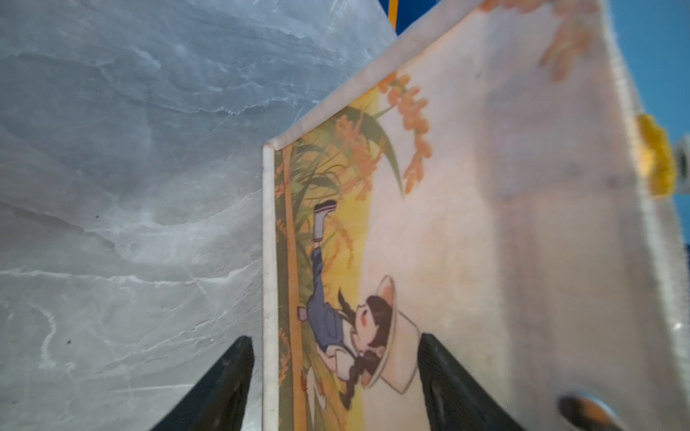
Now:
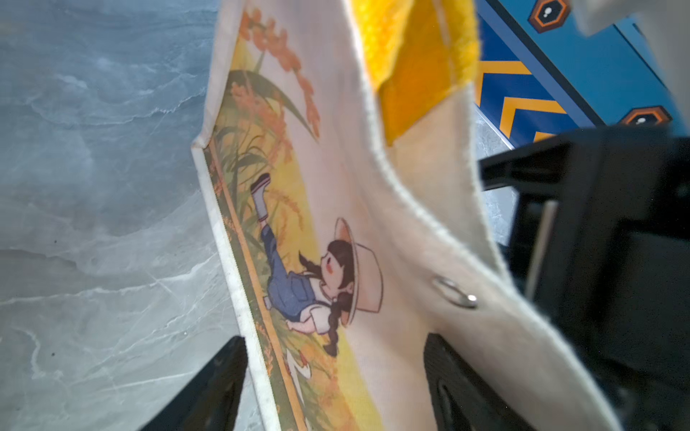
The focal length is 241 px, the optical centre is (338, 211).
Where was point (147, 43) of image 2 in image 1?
[224, 44]
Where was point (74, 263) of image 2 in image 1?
[113, 244]
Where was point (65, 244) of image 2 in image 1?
[107, 222]
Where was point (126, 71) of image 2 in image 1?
[200, 64]
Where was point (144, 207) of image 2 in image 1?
[194, 200]
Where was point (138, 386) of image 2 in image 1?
[154, 391]
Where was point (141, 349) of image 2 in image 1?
[165, 350]
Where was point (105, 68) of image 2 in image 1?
[181, 54]
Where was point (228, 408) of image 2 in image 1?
on the gripper
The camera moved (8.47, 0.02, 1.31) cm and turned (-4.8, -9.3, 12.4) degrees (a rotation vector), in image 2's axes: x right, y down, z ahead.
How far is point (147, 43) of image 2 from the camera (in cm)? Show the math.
Same point in image 1: (224, 44)
Lens distortion: small, but non-square pixels can throw off triangulation
Depth by eye ≈ 25.5 cm
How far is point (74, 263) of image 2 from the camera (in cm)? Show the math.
Same point in image 1: (113, 244)
Lens distortion: small
Without the rotation = (113, 244) rotated by (4.8, 9.3, -12.4) degrees = (187, 258)
Parallax in x = 187 − 74 = 113 px
Pixels from centre = 187 − 338 = -151 px
Depth = (focal length × move right − pixels from centre × move ahead) / parallax = (241 × 8.47 − (-151) × 1.31) / 113 = (2041.27 − (-197.81)) / 113 = 2239.08 / 113 = 19.8 cm
